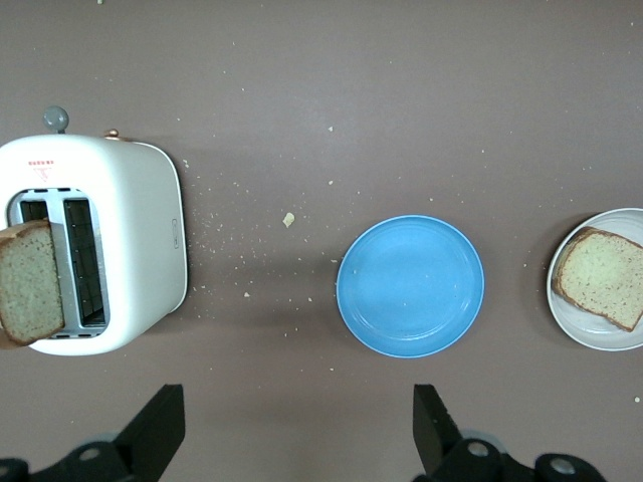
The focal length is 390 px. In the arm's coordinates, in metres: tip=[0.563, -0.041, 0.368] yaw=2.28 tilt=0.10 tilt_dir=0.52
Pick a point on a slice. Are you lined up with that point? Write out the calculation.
Slice: at (30, 290)
Spot straight below the gripper: (322, 239)
Offset right in the picture ≈ -0.259 m
Offset up in the picture ≈ -0.010 m
Picture right, in the arm's axes = (cos(yaw), sin(yaw)) = (cos(2.28), sin(2.28)) = (-0.651, 0.759)
Picture up, in the arm's axes = (-sin(yaw), cos(yaw)) = (-0.759, -0.651)
Move = offset right × picture right + offset up × picture up = -0.259 × (-0.651, 0.759) + (-0.010) × (-0.759, -0.651) = (0.176, -0.190) m
Goal = tip + move = (0.563, -0.041) + (0.176, -0.190) = (0.739, -0.231) m
Length of the move = √(0.176² + (-0.190)²) = 0.259 m
Lined up (within 0.02 m)? 0.259 ≥ 0.02, so no
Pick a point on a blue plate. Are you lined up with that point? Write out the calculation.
Blue plate: at (412, 276)
Spot straight below the gripper: (322, 239)
Offset right in the picture ≈ 0.123 m
Offset up in the picture ≈ -0.054 m
Picture right, in the arm's axes = (cos(yaw), sin(yaw)) = (cos(2.28), sin(2.28)) = (-0.651, 0.759)
Picture up, in the arm's axes = (-sin(yaw), cos(yaw)) = (-0.759, -0.651)
Move = offset right × picture right + offset up × picture up = 0.123 × (-0.651, 0.759) + (-0.054) × (-0.759, -0.651) = (-0.039, 0.129) m
Goal = tip + move = (0.563, -0.041) + (-0.039, 0.129) = (0.524, 0.088) m
Length of the move = √((-0.039)² + 0.129²) = 0.135 m
Lined up (within 0.02 m)? 0.135 ≥ 0.02, so no
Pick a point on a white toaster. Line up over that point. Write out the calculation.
White toaster: at (108, 191)
Spot straight below the gripper: (322, 239)
Offset right in the picture ≈ -0.199 m
Offset up in the picture ≈ 0.076 m
Picture right, in the arm's axes = (cos(yaw), sin(yaw)) = (cos(2.28), sin(2.28)) = (-0.651, 0.759)
Picture up, in the arm's axes = (-sin(yaw), cos(yaw)) = (-0.759, -0.651)
Move = offset right × picture right + offset up × picture up = -0.199 × (-0.651, 0.759) + 0.076 × (-0.759, -0.651) = (0.072, -0.201) m
Goal = tip + move = (0.563, -0.041) + (0.072, -0.201) = (0.635, -0.242) m
Length of the move = √(0.072² + (-0.201)²) = 0.214 m
Lined up before moving (within 0.02 m)? 0.214 ≥ 0.02, so no
